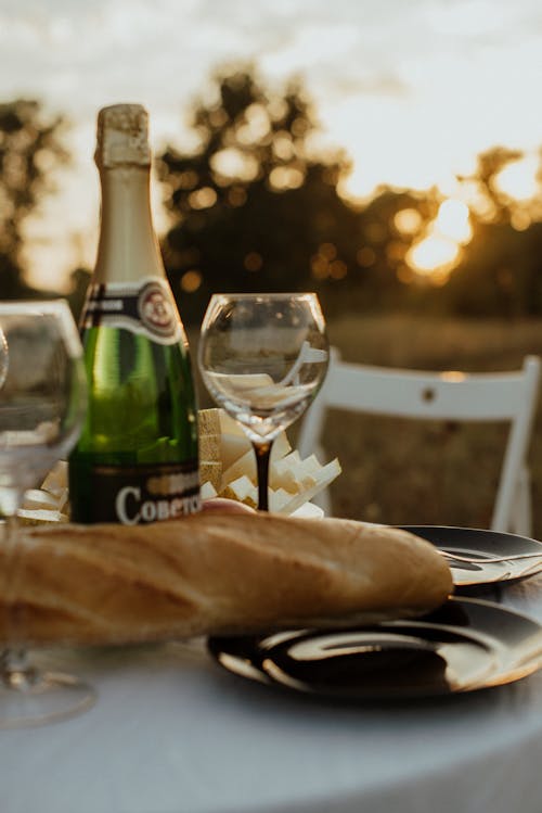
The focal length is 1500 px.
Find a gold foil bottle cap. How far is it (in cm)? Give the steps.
Position in the image: (123, 136)
Opposite edges: (119, 165), (126, 104)
Size in the image = √((126 − 119)² + (165 − 104)²) = 61 px
True size ≈ 4.0 cm
Depth = focal length × true size ÷ size in the image = 1500 × 4.0 ÷ 61 = 98.4 cm
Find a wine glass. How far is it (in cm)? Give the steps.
Position in the image: (263, 365)
Opposite edges: (261, 510), (266, 293)
Size in the image = √((266 − 261)² + (510 − 293)²) = 217 px
True size ≈ 15.1 cm
Depth = focal length × true size ÷ size in the image = 1500 × 15.1 ÷ 217 = 104.4 cm
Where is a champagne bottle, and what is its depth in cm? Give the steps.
Position in the image: (131, 355)
Opposite edges: (125, 104), (138, 521)
Size in the image = √((138 − 125)² + (521 − 104)²) = 417 px
True size ≈ 29.1 cm
Depth = focal length × true size ÷ size in the image = 1500 × 29.1 ÷ 417 = 104.7 cm
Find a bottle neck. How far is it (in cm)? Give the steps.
Position in the image: (127, 228)
Opposite edges: (125, 166), (128, 281)
Size in the image = √((128 − 125)² + (281 − 166)²) = 115 px
True size ≈ 8.0 cm
Depth = focal length × true size ÷ size in the image = 1500 × 8.0 ÷ 115 = 104.3 cm
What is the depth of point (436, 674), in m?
0.86
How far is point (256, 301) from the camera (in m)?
1.04
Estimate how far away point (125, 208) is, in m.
1.05
